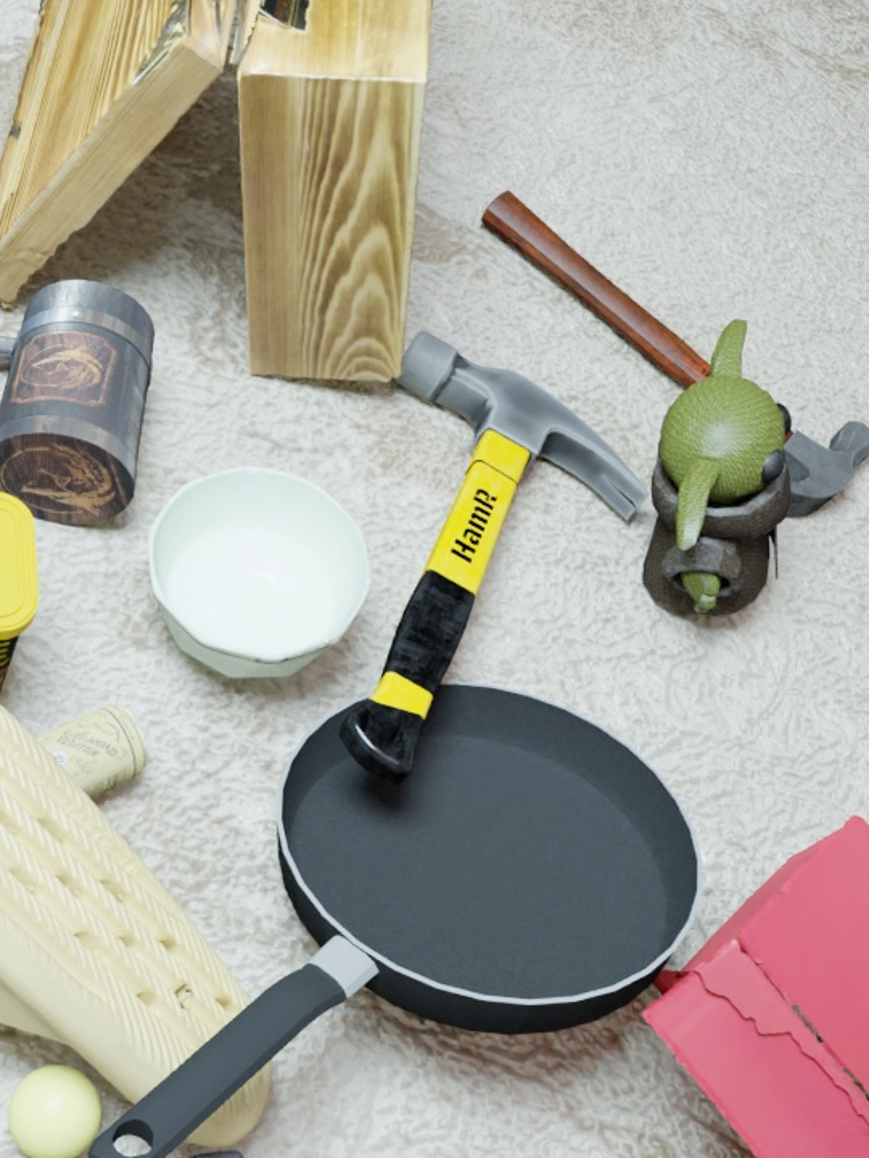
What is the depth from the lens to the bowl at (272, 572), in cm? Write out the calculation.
Edges: (149, 569), (370, 569)
Physical size across the view ~ 11.7 cm
Size in the image = 370 - 149 = 221 px
Focal length ~ 1480 px
Distance from the camera = focal length * physical size / size in the image = 1480 * 11.7 / 221 = 78.4 cm
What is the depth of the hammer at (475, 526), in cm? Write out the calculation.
Edges: (610, 446), (346, 749)
Physical size across the view ~ 22.3 cm
Size in the image = sqrt((610 - 346)**2 + (749 - 446)**2) = 402 px
Distance from the camera = focal length * physical size / size in the image = 1480 * 22.3 / 402 = 82.1 cm
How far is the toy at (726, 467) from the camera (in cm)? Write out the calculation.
Edges: (739, 319), (707, 613)
Physical size across the view ~ 17.2 cm
Size in the image = sqrt((739 - 707)**2 + (613 - 319)**2) = 296 px
Distance from the camera = focal length * physical size / size in the image = 1480 * 17.2 / 296 = 86.0 cm
